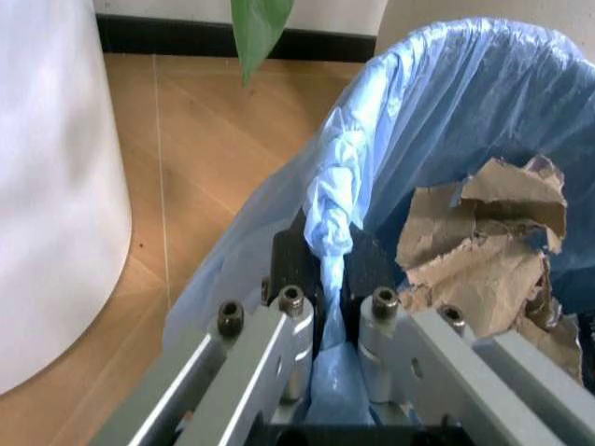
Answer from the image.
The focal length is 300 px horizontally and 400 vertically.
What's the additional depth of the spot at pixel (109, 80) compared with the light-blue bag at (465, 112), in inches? The spot at pixel (109, 80) is farther by 17.6 inches.
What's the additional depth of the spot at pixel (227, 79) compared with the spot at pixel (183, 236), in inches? The spot at pixel (227, 79) is farther by 8.2 inches.
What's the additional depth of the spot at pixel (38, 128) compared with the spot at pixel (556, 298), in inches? The spot at pixel (38, 128) is farther by 1.5 inches.
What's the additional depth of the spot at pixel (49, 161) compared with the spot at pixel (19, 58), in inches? The spot at pixel (49, 161) is farther by 2.0 inches.
